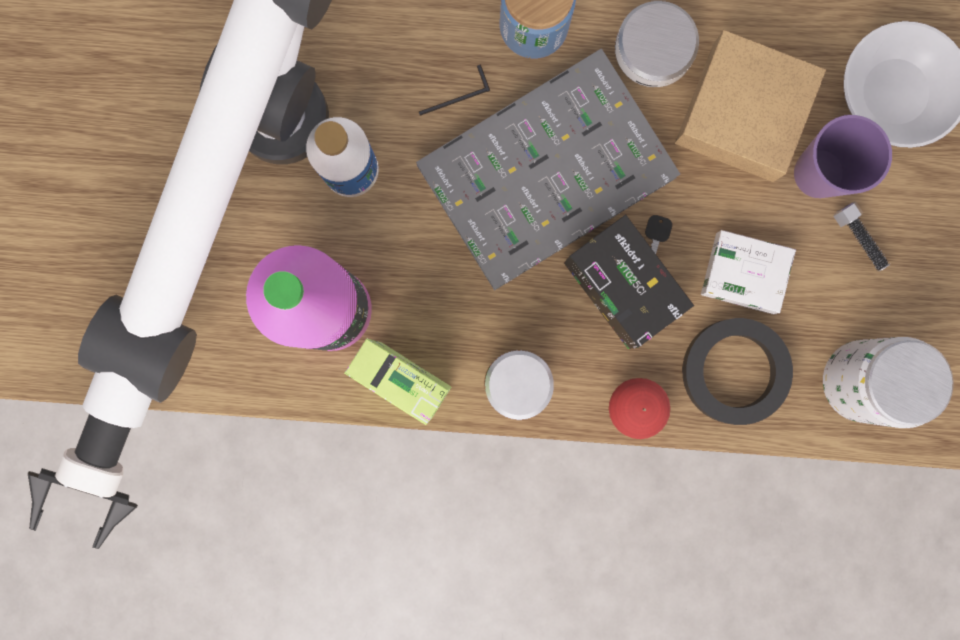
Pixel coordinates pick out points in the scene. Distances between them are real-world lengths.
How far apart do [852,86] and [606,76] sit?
262 mm

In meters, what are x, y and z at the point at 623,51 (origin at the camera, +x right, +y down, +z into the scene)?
(0.150, -0.281, 1.219)

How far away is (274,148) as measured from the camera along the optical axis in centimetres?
121.2

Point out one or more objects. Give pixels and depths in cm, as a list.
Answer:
- jar (888,382): 109.9 cm
- key (658,230): 124.2 cm

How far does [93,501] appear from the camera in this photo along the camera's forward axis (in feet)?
7.00

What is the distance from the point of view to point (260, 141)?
121.2cm

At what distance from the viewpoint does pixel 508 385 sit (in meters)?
1.12

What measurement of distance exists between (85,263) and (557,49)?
0.55 metres

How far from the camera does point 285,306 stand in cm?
92.9

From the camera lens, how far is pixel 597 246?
3.817 feet

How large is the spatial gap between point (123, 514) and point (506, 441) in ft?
3.52

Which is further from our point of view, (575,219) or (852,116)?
(575,219)

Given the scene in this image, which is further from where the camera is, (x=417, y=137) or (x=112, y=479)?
(x=417, y=137)

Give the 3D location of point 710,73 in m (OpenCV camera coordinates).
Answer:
(0.237, -0.253, 1.198)

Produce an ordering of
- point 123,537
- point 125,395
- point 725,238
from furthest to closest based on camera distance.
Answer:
point 123,537 > point 725,238 > point 125,395

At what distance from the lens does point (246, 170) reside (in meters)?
1.25

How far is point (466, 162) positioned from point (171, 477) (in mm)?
1159

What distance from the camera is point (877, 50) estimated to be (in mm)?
1241
